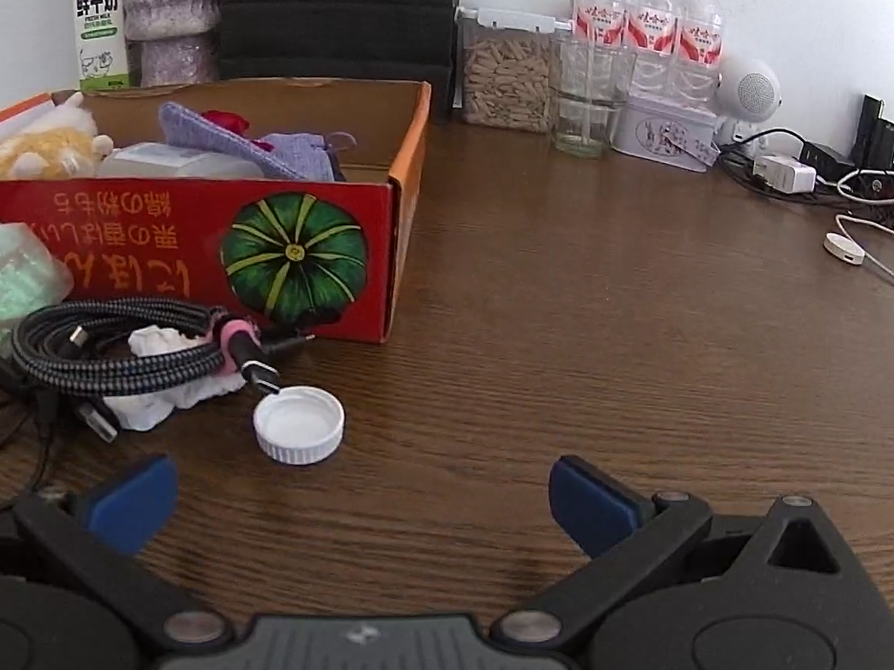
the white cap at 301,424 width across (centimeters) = 3.0
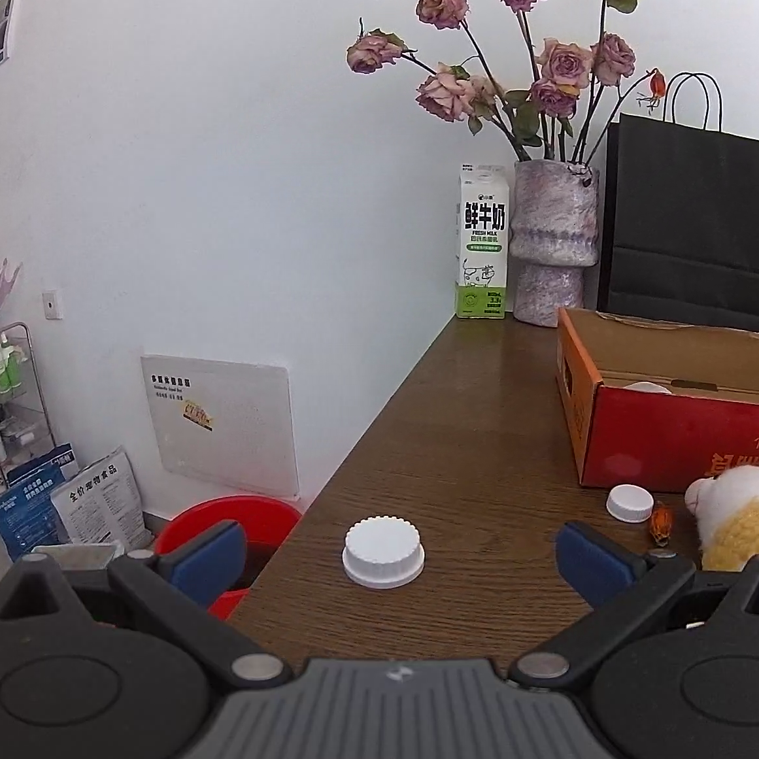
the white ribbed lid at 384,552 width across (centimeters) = 4.1
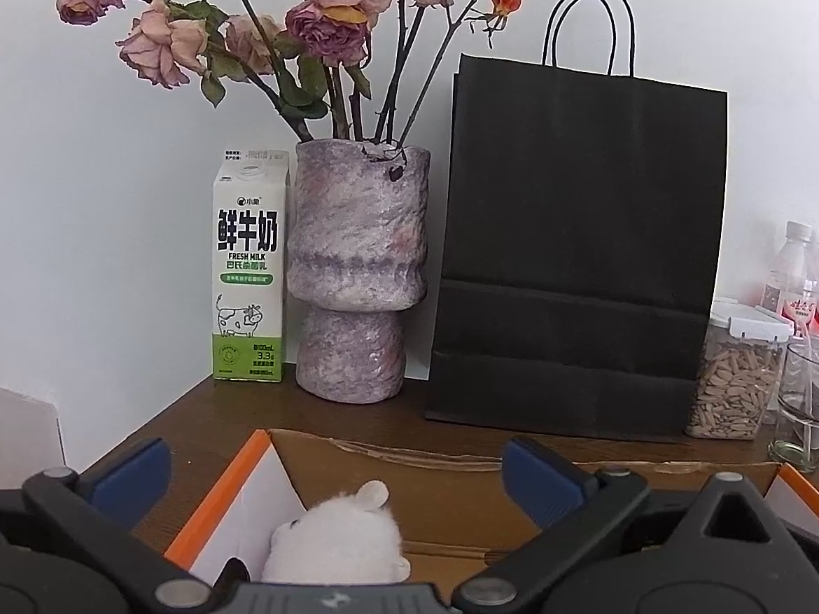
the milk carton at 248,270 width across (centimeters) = 7.0
